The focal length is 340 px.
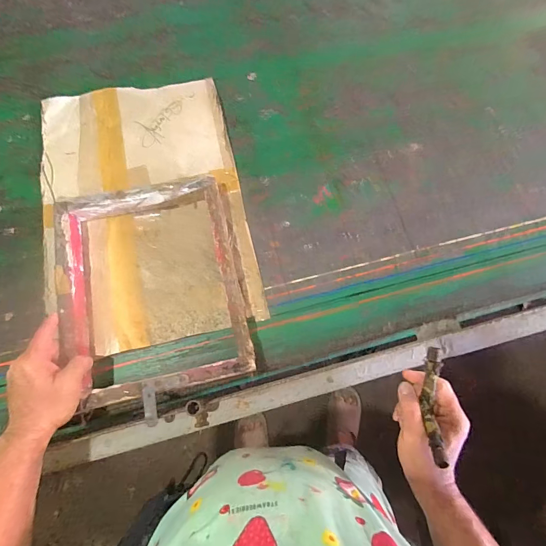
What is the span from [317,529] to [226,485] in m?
0.116

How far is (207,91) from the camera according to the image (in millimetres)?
686

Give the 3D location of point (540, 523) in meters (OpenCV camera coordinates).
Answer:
(1.082, 1.014, 1.379)

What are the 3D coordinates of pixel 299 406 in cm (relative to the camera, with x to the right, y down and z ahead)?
(10.8, 54.2, 138.1)

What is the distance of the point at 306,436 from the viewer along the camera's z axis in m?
1.355

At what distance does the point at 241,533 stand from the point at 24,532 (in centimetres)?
24.9

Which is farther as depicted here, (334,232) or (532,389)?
(532,389)

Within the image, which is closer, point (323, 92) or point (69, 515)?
point (323, 92)

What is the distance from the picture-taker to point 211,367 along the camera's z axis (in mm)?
490

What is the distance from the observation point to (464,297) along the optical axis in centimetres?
57.3

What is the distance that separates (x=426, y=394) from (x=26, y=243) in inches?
26.05

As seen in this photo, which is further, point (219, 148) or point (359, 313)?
point (219, 148)

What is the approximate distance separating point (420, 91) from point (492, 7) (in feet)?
1.257

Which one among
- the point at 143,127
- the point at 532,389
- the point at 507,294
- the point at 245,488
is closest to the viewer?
the point at 245,488

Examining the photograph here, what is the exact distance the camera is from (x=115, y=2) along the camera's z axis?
0.825m

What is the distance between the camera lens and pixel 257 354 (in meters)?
0.543

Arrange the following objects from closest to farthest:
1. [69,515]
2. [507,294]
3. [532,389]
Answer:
[507,294] < [69,515] < [532,389]

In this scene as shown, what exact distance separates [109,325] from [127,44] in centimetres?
66.5

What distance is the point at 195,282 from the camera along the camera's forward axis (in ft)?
1.857

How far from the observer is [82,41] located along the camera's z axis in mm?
785

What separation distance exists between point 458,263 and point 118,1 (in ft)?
3.206

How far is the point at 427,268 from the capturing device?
1.938 feet

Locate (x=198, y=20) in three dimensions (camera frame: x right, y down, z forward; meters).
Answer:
(-0.179, -0.609, 0.823)
